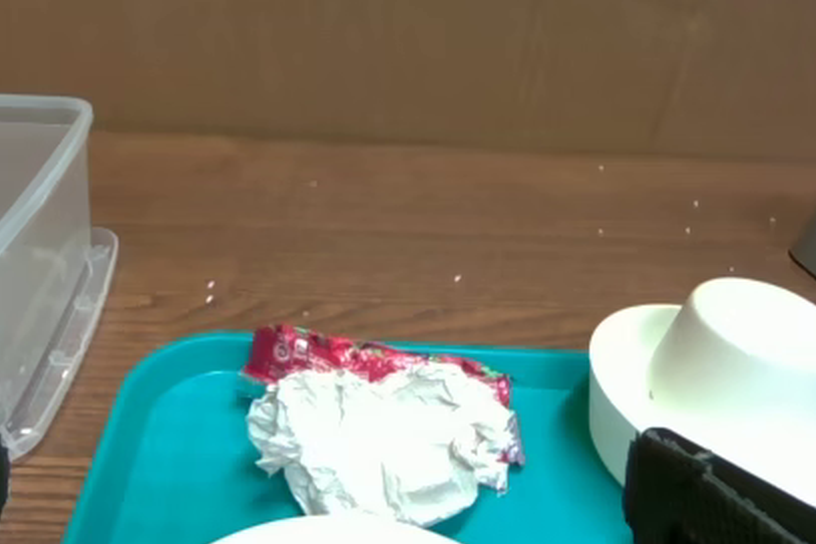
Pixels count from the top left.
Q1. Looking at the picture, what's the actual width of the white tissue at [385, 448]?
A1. 52 millimeters

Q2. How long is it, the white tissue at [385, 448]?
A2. 103 millimeters

